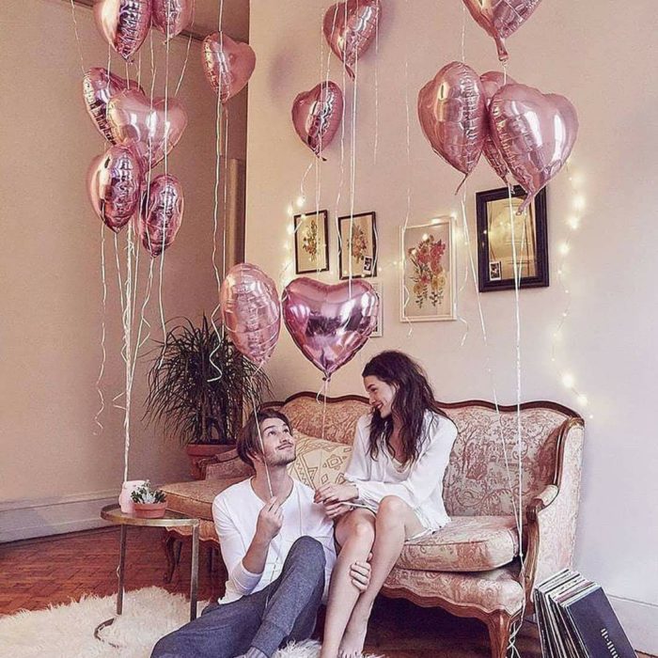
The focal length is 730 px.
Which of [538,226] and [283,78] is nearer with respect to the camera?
[538,226]

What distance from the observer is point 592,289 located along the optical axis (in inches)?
110

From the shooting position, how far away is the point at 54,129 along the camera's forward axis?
14.8ft

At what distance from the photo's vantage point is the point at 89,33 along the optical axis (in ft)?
15.4

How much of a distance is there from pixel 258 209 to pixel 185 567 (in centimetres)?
198

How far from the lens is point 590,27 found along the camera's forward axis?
2.85 m

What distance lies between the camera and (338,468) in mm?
3043

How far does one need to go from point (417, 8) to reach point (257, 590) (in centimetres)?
268

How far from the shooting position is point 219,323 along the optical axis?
494 cm

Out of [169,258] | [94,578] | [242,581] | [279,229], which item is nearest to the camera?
[242,581]

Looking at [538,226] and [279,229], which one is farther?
[279,229]

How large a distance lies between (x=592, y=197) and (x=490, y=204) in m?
0.45

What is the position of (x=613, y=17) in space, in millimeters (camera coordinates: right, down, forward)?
(1082, -1186, 2785)

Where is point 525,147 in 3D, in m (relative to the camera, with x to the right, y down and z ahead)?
(0.55, -0.51, 2.06)

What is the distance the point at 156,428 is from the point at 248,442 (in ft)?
9.03

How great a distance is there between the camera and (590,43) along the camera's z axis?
285 cm

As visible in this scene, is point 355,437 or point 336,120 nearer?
point 355,437

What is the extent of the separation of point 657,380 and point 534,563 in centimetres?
81

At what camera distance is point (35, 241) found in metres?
4.43

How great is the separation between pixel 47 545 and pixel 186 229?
88.0 inches

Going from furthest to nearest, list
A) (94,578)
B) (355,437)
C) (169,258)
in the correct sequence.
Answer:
(169,258) → (94,578) → (355,437)

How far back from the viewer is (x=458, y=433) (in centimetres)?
301

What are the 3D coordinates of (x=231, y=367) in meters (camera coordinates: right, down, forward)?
(-0.52, 0.20, 3.94)
